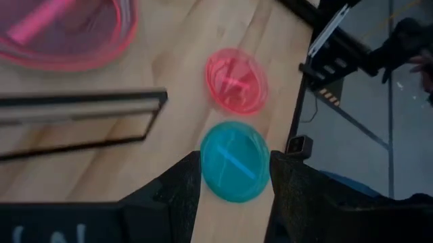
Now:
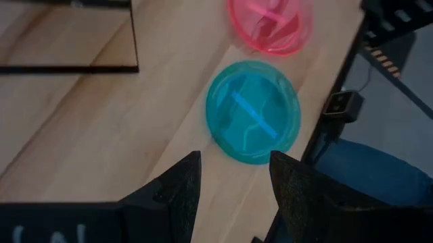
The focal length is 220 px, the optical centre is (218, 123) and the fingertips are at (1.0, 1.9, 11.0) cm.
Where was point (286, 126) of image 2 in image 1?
[261, 169]
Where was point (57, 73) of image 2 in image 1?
[78, 150]
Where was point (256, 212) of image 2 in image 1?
out of view
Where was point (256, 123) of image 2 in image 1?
[239, 169]
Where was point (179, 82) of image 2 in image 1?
[176, 144]
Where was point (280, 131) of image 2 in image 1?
[257, 174]
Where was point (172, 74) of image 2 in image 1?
[170, 138]
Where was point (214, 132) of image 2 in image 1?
[208, 180]
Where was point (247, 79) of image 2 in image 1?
[228, 136]
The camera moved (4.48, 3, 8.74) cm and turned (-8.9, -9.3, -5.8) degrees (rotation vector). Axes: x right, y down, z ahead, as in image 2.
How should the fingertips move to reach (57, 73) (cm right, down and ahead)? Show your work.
Match in image 1: (78, 150)
Lens distortion: small
Without the rotation = (78, 150) rotated by (8.9, 9.3, 5.8) degrees = (124, 104)
Parallax in x = 124 - 57 = 67 px
Pixels from centre = 124 - 218 = -94 px
Depth = (focal length * move right - pixels from centre * move ahead) / parallax = (220 * 4.48 - (-94) * 8.74) / 67 = (985.6 - (-821.56)) / 67 = 1807.16 / 67 = 27.0 cm
Right of the camera: about -20.0 cm
Down from the camera: about -6.2 cm
From the fingertips = (right, down, depth) - fingertips = (-20.0, -6.2, 27.0) - (1.0, 1.9, 11.0) = (-21.0, -8.1, 16.0) cm
Is that point where the fingertips would close? no
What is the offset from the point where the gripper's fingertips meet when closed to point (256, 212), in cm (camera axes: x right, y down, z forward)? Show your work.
Match in image 1: out of view, so can't triangulate
Depth: about 33.3 cm
Right of the camera = (x - centre x) * depth / focal length = (256 - 218) * 33.3 / 220 = 5.8 cm
Down from the camera = (y - centre y) * depth / focal length = (212 - 123) * 33.3 / 220 = 13.5 cm
From the fingertips = (right, down, depth) - fingertips = (5.8, 13.5, 33.3) - (1.0, 1.9, 11.0) = (4.8, 11.6, 22.3) cm
Is that point where the fingertips would close? no
